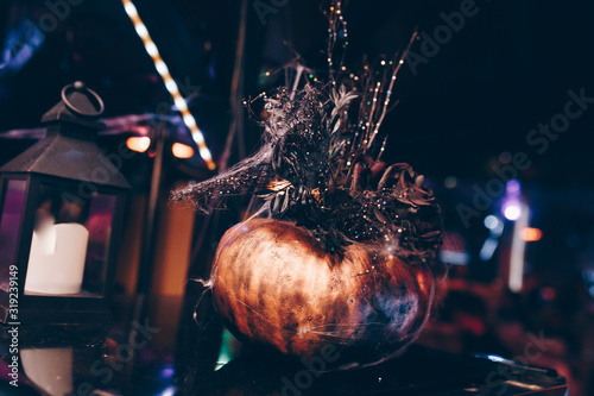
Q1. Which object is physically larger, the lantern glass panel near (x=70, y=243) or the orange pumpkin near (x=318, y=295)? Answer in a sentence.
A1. The orange pumpkin is larger.

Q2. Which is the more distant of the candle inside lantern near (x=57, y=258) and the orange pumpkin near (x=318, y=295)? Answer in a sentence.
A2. That would be the candle inside lantern.

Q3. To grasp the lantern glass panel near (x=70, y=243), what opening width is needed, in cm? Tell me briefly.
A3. Around 9.7 cm, I'd say.

